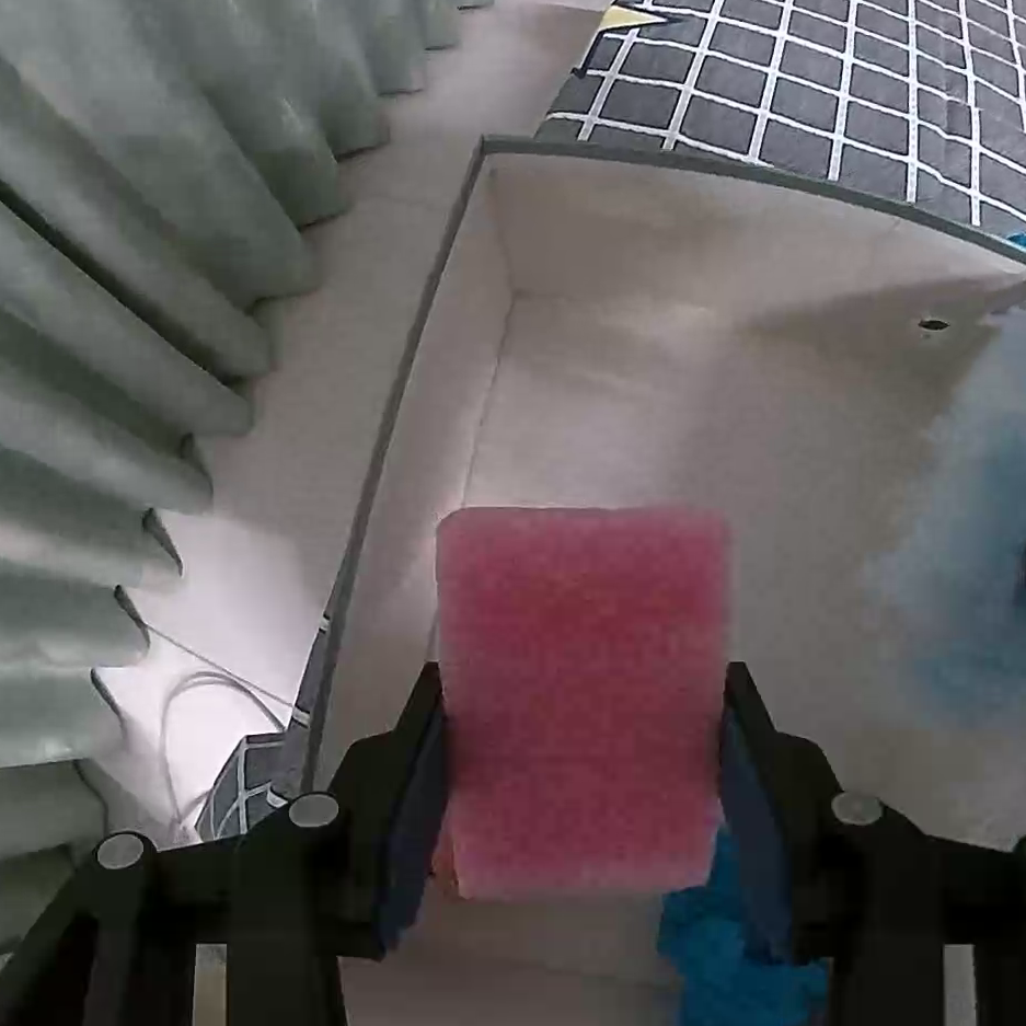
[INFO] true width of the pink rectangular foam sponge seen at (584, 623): 1.7 in.
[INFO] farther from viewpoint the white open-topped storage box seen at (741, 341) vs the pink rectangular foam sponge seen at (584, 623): The white open-topped storage box.
